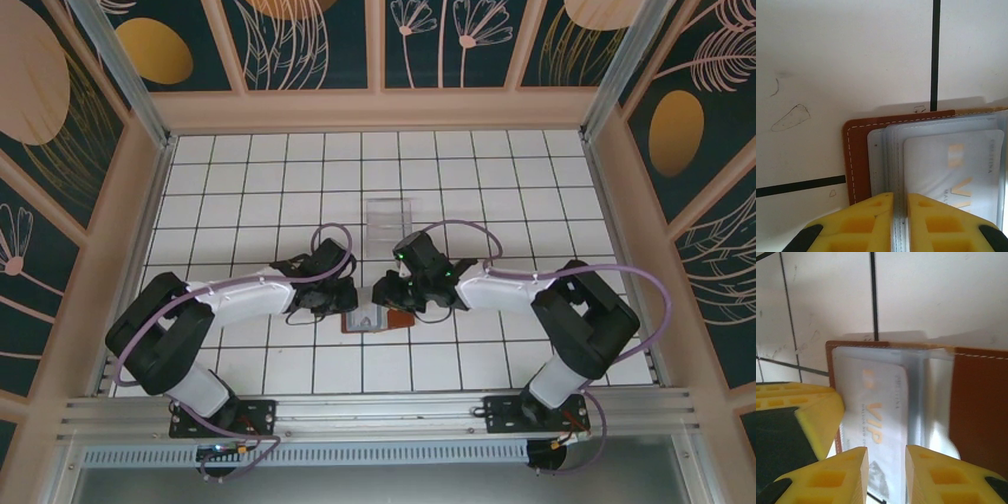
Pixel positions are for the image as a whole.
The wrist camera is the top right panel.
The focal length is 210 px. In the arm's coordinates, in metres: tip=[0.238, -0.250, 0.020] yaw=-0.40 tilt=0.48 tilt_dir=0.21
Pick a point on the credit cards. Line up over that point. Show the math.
Credit cards: at (950, 163)
Where the gripper would land: (897, 199)
Offset right in the picture ≈ 0.027 m
Offset up in the picture ≈ 0.015 m
Picture right, in the arm's axes = (cos(yaw), sin(yaw)) = (cos(-0.40), sin(-0.40)) = (0.921, -0.389)
Picture up, in the arm's axes = (-sin(yaw), cos(yaw)) = (0.389, 0.921)
Move = offset right × picture right + offset up × picture up = 0.027 × (0.921, -0.389) + 0.015 × (0.389, 0.921) = (0.031, 0.003) m
Goal = tip + move = (0.238, -0.250) + (0.031, 0.003) = (0.269, -0.247) m
Distance to move = √(0.031² + 0.003²) = 0.031 m
Lined up already (within 0.02 m)? 0.031 ≥ 0.02, so no
